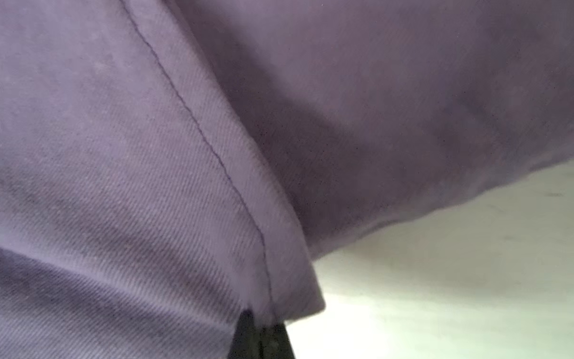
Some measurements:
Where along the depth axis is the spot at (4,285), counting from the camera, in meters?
0.112 meters, roughly.
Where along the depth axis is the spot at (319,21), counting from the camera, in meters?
0.099 meters, roughly.
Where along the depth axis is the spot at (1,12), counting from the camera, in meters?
0.098 meters, roughly.
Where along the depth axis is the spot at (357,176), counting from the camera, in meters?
0.110 meters, roughly.
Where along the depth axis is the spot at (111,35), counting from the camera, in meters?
0.095 meters, roughly.
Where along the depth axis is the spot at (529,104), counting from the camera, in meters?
0.101 meters, roughly.
